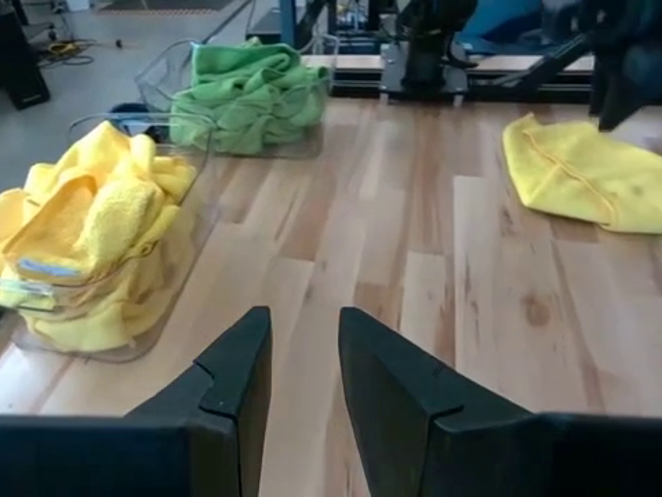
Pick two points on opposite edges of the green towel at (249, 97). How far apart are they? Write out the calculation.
Actual size ≈ 17.7 cm
Edges: (191, 86), (324, 112)
Size in the image = √((324 − 191)² + (112 − 86)²) = 136 px
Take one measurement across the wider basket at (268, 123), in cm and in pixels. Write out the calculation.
Actual size ≈ 25.2 cm
Edges: (141, 96), (328, 96)
Size in the image = 328 − 141 = 187 px
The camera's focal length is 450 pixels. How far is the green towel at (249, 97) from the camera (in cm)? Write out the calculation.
Depth = focal length × actual size / size in the image = 450 × 17.7 / 136 = 58.6 cm
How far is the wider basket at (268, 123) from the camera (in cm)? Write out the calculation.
Depth = focal length × actual size / size in the image = 450 × 25.2 / 187 = 60.6 cm
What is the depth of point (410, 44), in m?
0.658
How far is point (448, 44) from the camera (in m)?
0.655
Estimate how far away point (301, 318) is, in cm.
40.0
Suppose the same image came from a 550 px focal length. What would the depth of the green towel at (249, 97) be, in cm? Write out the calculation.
Depth = focal length × actual size / size in the image = 550 × 17.7 / 136 = 71.6 cm
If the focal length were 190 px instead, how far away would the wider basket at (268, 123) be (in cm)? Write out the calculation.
Depth = focal length × actual size / size in the image = 190 × 25.2 / 187 = 25.6 cm
